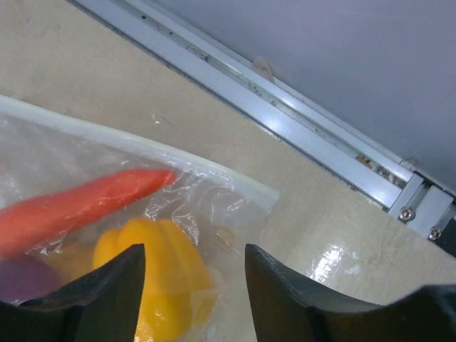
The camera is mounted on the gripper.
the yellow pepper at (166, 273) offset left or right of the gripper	Left 0.017 m
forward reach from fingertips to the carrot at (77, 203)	0.073 m
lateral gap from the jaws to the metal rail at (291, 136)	Right 0.090 m
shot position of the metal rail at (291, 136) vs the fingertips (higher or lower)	Higher
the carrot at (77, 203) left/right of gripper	Left
